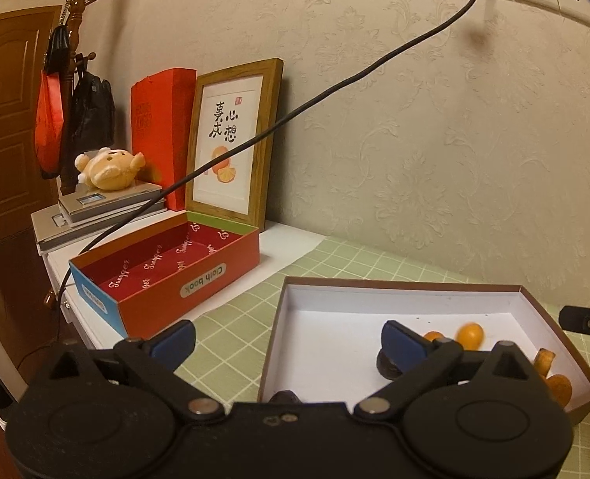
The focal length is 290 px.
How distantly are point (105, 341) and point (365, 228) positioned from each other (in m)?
0.46

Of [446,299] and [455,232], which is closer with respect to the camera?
[446,299]

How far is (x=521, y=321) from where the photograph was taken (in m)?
0.29

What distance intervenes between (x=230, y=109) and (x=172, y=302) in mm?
433

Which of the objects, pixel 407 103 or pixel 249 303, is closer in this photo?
pixel 249 303

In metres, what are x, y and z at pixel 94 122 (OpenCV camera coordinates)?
(-0.728, -0.440, 0.810)

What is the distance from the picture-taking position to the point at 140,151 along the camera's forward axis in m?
0.72

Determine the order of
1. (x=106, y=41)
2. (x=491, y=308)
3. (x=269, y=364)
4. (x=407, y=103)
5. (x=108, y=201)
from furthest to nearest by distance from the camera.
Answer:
(x=106, y=41), (x=108, y=201), (x=407, y=103), (x=491, y=308), (x=269, y=364)

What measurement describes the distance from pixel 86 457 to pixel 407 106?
516 millimetres

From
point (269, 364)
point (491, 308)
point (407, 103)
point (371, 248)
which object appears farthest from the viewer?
point (371, 248)

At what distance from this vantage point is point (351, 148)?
0.50 m

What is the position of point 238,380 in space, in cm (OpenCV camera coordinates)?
(-5.1, 12.7, 23.7)

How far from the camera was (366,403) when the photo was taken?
0.196 ft

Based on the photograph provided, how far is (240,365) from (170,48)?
35.22 inches

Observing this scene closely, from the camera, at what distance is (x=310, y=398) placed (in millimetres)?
223

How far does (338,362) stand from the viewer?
26.3 cm

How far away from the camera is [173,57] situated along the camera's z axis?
69.3 cm

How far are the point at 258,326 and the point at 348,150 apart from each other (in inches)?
13.77

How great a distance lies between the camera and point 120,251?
1.305ft

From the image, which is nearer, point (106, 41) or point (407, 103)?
point (407, 103)

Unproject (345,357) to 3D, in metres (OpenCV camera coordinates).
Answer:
(0.050, 0.116, 0.269)

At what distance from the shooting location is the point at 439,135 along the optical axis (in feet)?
1.32

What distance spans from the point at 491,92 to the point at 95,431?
0.52 meters
